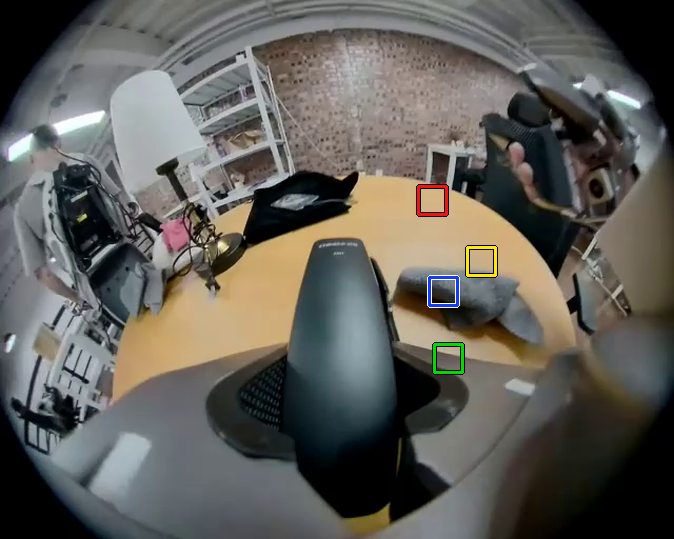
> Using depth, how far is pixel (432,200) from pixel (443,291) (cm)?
31.7
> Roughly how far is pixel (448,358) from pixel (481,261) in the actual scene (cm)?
21.9
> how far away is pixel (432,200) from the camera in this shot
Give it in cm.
34.7
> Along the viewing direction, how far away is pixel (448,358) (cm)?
5.5
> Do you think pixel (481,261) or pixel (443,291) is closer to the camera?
pixel (443,291)
